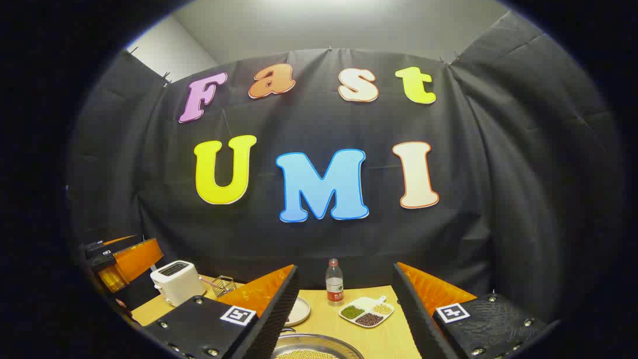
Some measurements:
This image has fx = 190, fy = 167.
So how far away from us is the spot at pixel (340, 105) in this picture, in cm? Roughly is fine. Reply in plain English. That's 74 cm.
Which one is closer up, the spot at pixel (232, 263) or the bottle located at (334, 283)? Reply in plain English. Pretty sure it's the bottle located at (334, 283).
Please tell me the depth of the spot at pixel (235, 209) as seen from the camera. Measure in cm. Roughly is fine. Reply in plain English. Roughly 74 cm from the viewpoint.
